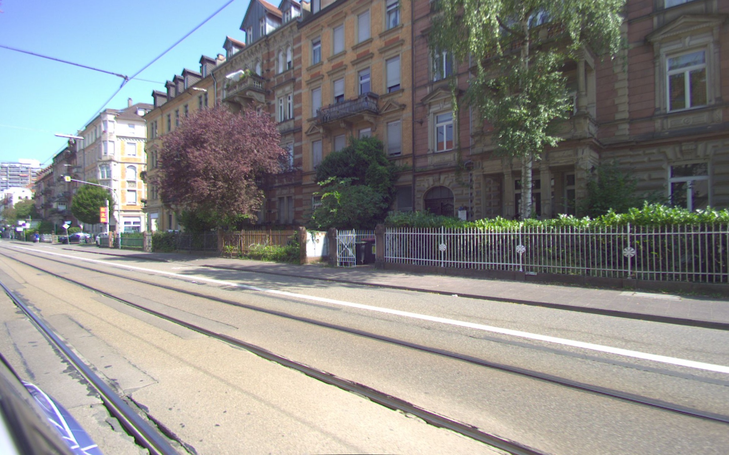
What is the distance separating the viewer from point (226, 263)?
1699 cm

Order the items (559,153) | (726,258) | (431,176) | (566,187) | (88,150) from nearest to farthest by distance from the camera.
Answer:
1. (726,258)
2. (559,153)
3. (566,187)
4. (431,176)
5. (88,150)

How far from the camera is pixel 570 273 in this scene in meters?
9.57

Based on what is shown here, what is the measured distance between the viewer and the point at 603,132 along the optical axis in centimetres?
1398

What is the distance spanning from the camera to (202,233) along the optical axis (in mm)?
23895

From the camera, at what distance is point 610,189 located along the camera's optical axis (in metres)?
12.5

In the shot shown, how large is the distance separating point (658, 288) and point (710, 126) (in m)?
7.55

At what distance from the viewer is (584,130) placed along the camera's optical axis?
12.9 metres

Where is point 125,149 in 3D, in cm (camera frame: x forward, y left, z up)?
(6099, 3764, 1206)

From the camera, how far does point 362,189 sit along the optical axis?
18741 mm

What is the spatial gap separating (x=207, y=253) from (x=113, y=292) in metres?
14.3

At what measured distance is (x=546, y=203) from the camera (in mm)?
15653

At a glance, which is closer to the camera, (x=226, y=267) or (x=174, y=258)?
(x=226, y=267)

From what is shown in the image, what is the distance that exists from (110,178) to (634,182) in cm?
6731

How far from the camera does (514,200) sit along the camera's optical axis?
14.7 m

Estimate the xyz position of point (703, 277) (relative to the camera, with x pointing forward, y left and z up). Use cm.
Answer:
(810, -738, -107)

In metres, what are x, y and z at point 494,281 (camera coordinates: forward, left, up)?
(9.97, -3.55, -1.41)

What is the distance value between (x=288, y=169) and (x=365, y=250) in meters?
11.5

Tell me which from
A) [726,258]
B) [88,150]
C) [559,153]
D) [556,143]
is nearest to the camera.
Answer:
[726,258]

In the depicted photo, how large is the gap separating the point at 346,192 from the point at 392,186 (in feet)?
11.0

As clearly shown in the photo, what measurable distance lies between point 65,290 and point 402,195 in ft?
51.8

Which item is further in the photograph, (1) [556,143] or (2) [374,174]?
(2) [374,174]

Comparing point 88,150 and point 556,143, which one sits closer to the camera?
point 556,143
